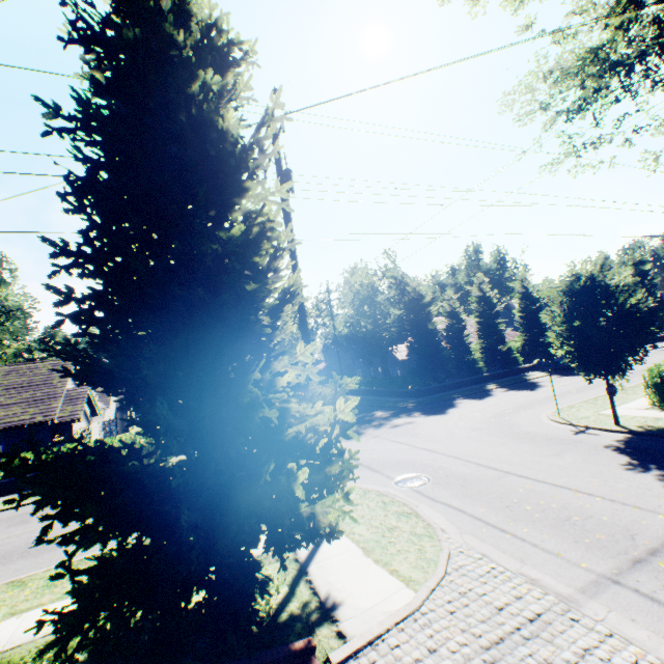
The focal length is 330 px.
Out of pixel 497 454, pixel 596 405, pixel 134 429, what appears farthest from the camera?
pixel 134 429

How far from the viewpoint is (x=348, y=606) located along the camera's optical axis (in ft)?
17.9

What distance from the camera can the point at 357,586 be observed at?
19.3 feet

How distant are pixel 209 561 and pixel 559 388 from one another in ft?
80.1

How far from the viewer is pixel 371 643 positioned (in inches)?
187

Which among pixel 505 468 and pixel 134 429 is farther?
pixel 134 429

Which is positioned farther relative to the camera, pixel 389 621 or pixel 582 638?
pixel 389 621

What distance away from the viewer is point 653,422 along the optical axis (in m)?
12.0

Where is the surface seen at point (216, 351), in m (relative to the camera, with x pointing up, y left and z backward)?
(-0.28, 1.72, -4.93)

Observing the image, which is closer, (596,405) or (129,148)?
(129,148)

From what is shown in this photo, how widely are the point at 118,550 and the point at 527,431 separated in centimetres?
1446

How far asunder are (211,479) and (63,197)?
432 cm

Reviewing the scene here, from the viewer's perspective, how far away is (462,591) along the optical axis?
541 centimetres

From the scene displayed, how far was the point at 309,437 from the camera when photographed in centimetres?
523

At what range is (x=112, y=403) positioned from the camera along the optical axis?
3788 centimetres

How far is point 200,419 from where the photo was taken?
15.1 feet

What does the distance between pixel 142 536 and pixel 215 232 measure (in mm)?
4946

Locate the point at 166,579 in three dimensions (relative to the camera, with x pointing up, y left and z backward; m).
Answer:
(-2.79, 1.87, -3.75)

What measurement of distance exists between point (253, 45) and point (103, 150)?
4364 millimetres

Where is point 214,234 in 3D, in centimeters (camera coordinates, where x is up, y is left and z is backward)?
(184, 223, -630)

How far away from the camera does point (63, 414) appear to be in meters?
21.7

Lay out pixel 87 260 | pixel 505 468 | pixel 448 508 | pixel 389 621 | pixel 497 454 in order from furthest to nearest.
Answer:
pixel 497 454
pixel 505 468
pixel 448 508
pixel 87 260
pixel 389 621

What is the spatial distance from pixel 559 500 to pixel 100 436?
36.8 m
